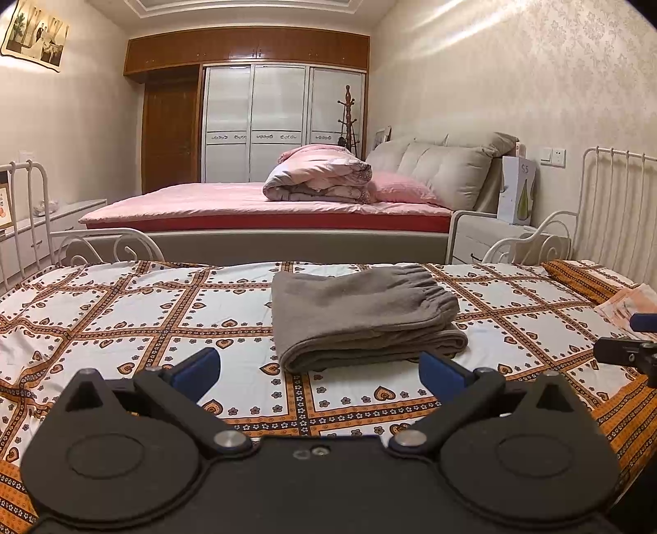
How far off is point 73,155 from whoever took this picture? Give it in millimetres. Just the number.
2154
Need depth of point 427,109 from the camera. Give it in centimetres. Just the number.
216.7
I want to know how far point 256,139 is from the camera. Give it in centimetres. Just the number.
360.8
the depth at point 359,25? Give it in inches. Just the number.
119.7
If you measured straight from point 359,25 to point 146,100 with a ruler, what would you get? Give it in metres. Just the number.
3.203
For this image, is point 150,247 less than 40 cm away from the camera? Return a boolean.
false
